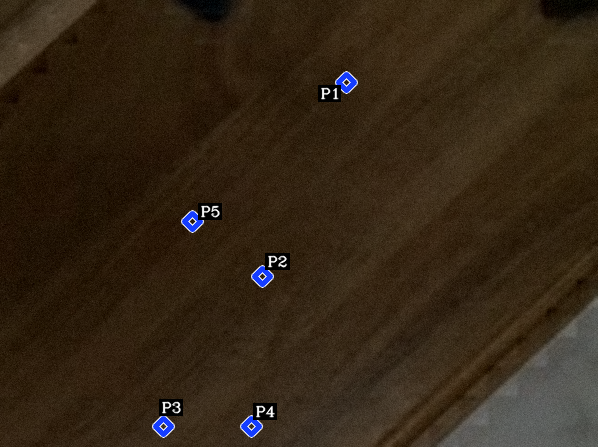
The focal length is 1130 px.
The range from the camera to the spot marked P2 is four hundred fifty millimetres.
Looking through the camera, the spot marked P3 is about four hundred thirty-six millimetres away.
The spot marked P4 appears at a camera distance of four hundred thirty-eight millimetres.
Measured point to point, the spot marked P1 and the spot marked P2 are eighty-seven millimetres apart.
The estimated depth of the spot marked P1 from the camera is four hundred sixty-nine millimetres.
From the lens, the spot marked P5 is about four hundred fifty-three millimetres away.
